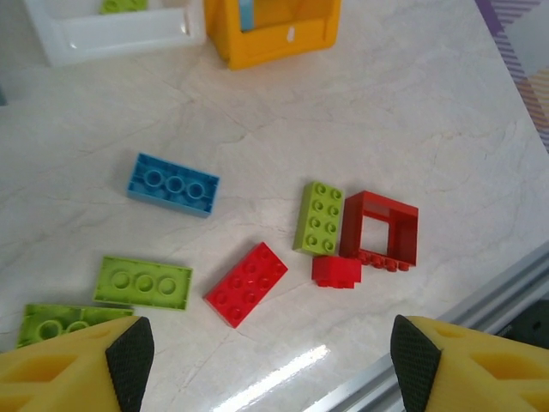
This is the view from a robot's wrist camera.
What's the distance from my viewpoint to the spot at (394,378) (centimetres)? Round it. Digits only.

32

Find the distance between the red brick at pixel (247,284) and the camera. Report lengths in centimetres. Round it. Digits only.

26

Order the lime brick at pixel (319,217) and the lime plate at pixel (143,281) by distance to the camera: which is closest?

lime plate

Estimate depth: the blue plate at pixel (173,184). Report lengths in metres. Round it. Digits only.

0.26

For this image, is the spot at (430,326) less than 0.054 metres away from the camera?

no

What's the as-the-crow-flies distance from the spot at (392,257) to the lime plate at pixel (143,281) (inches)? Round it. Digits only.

9

